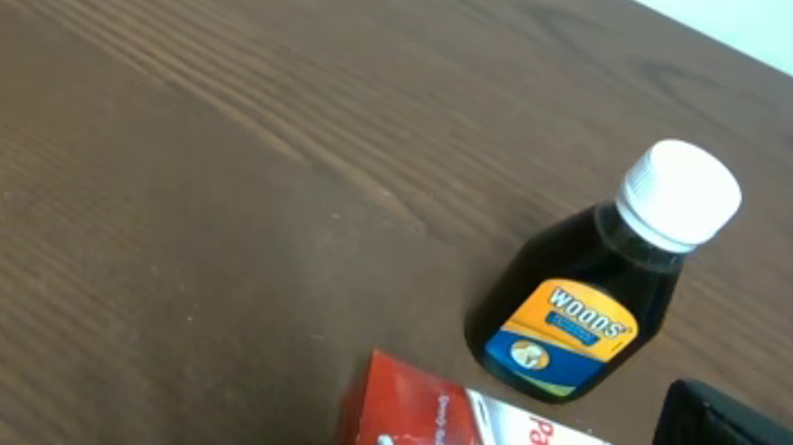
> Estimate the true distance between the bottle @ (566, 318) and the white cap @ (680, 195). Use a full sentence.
In the real scene, the bottle @ (566, 318) and the white cap @ (680, 195) are separated by 2.4 in, point to point.
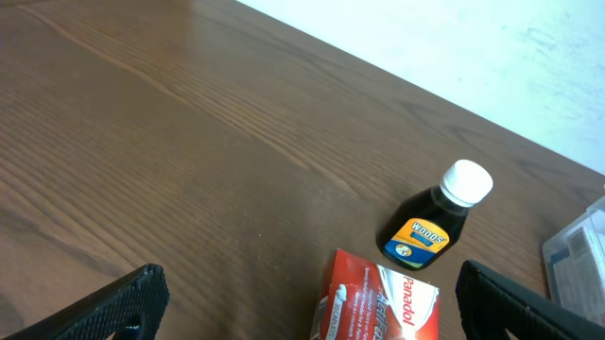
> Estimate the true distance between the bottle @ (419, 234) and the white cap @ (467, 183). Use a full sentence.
In the real scene, the bottle @ (419, 234) and the white cap @ (467, 183) are separated by 2.4 in, point to point.
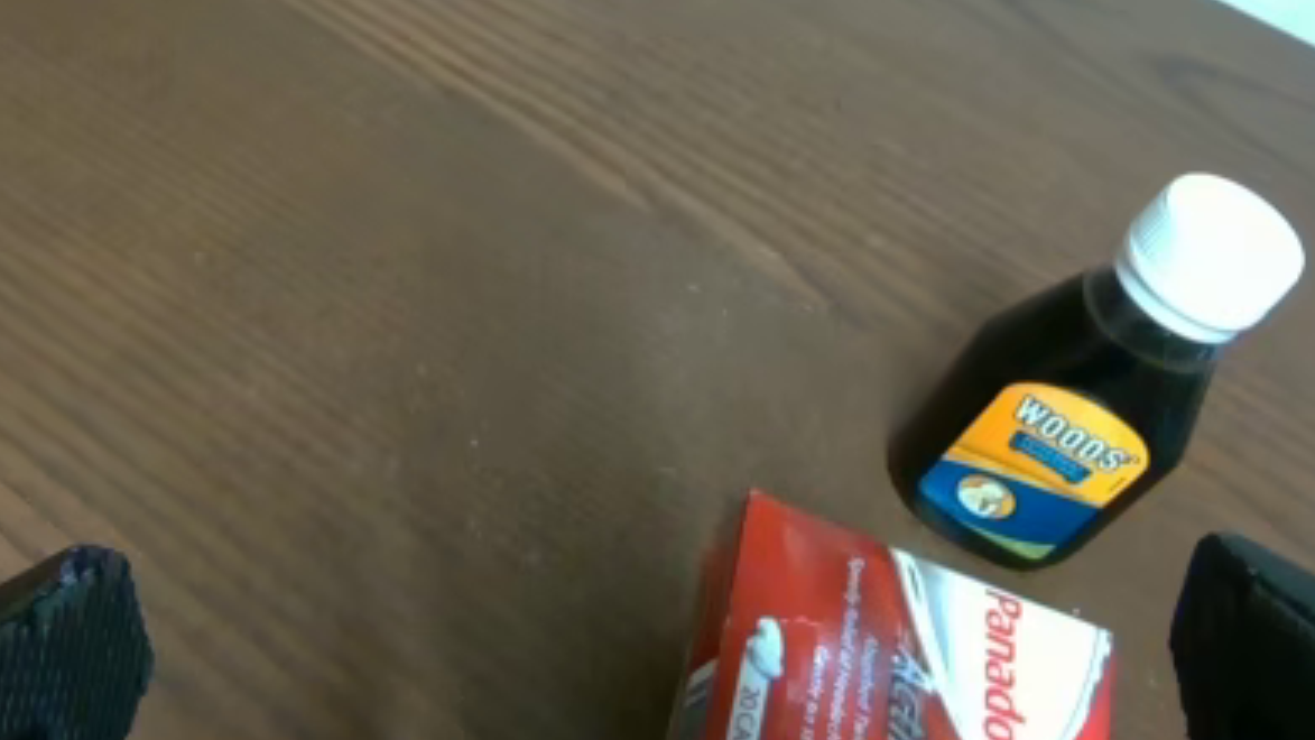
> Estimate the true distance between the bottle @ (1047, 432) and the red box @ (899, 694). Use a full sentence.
In the real scene, the bottle @ (1047, 432) and the red box @ (899, 694) are separated by 2.8 in, point to point.
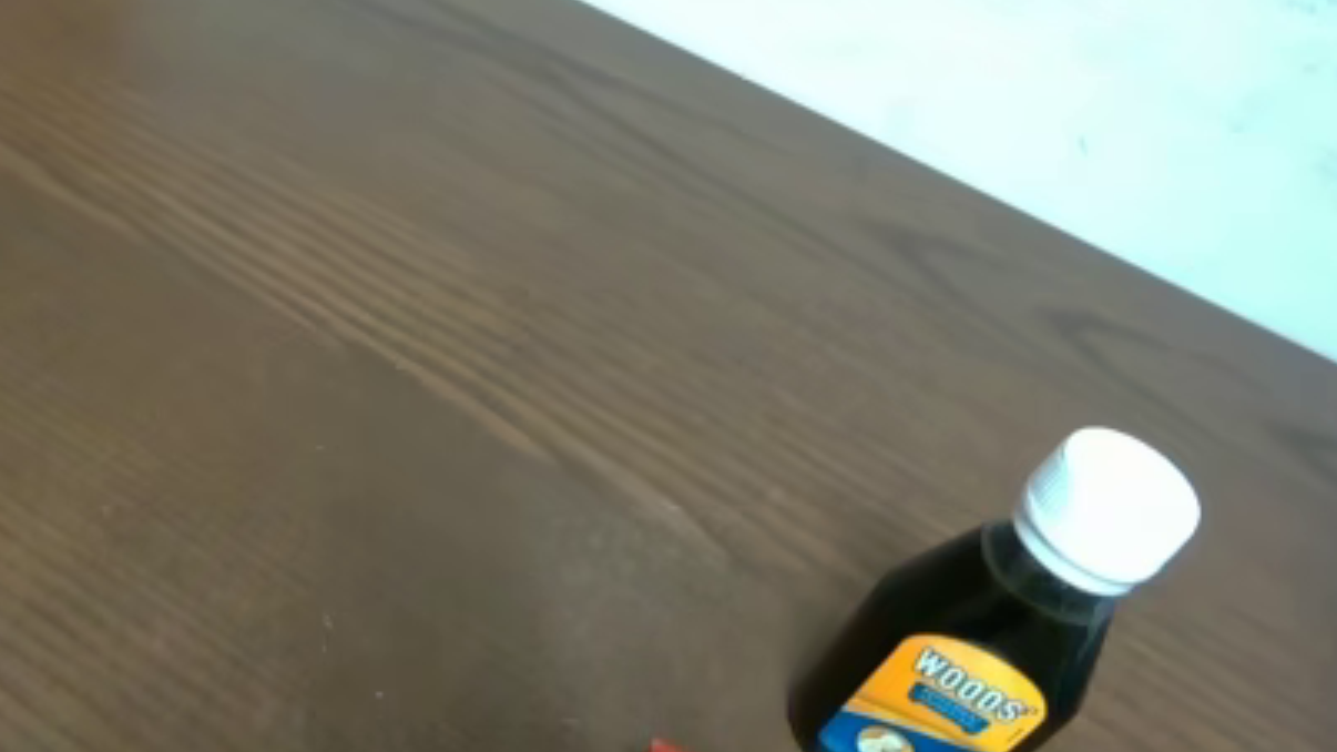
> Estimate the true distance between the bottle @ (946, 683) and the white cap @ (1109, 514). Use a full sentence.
In the real scene, the bottle @ (946, 683) and the white cap @ (1109, 514) are separated by 2.2 in, point to point.
